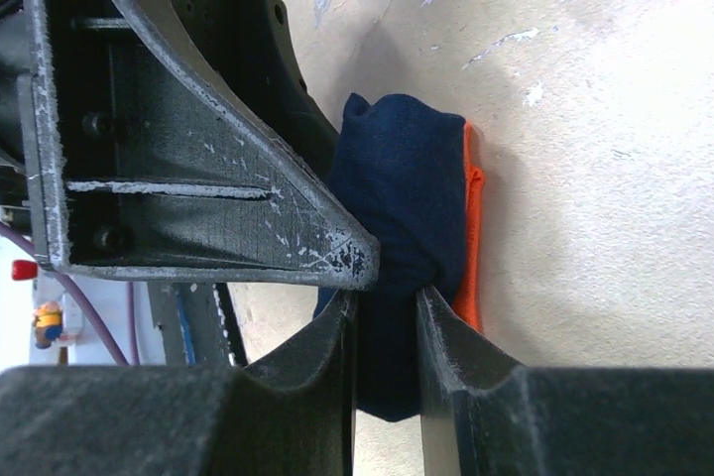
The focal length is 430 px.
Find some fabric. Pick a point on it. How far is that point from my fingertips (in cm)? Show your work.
Where the fingertips would meet: pixel (390, 289), depth: about 15.0 cm
Fabric: pixel (397, 178), depth: about 12.8 cm
Ahead = object depth - fingertip depth = 12.8 - 15.0 = -2.2 cm
Right of the fingertips: about 0.2 cm
Down from the fingertips: about -3.5 cm
Distance = sqrt(ahead^2 + right^2 + down^2) = sqrt((-2.2)^2 + 0.2^2 + (-3.5)^2) = 4.1 cm
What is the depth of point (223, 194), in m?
0.113
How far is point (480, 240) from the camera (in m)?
0.152
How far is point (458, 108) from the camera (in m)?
0.162
